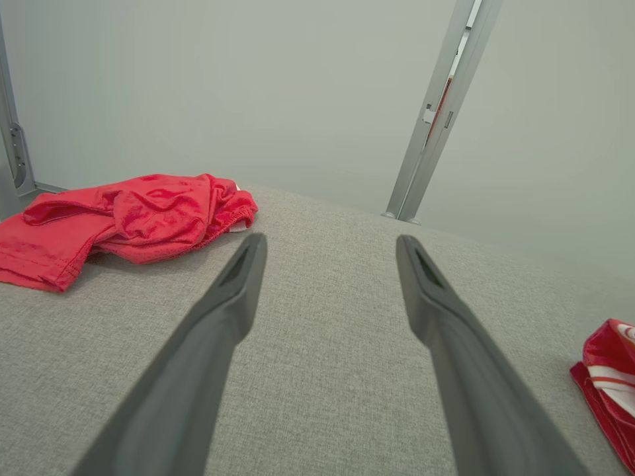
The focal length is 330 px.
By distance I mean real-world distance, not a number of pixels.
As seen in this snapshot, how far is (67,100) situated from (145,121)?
205 millimetres

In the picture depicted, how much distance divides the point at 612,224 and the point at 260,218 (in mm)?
833

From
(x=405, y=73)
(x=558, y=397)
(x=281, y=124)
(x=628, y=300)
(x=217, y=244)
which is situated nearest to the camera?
(x=558, y=397)

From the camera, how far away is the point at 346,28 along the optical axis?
62.4cm

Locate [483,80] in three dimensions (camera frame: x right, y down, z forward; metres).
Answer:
(0.334, -0.317, 0.631)

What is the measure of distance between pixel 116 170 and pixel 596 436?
102.3 centimetres

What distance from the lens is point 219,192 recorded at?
360 mm

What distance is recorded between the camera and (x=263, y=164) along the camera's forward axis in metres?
0.789

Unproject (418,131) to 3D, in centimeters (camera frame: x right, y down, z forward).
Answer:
(22.2, -23.5, 70.0)

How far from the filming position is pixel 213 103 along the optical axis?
73.4 cm

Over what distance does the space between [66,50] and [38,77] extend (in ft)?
0.383

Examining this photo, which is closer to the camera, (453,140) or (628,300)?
(628,300)

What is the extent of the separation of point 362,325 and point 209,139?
2.171 ft

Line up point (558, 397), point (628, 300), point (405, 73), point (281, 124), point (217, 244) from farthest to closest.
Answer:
point (281, 124) → point (405, 73) → point (628, 300) → point (217, 244) → point (558, 397)

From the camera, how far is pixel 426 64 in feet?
2.083

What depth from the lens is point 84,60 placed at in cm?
72.2

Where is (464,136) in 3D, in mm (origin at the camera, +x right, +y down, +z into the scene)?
(318, -221, 690)

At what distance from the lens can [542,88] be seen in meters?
0.620

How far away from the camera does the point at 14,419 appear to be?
179 mm

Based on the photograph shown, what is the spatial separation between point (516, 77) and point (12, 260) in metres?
0.818

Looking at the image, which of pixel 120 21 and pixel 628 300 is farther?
pixel 120 21

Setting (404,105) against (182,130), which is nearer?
(404,105)

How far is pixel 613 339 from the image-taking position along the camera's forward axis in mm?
242
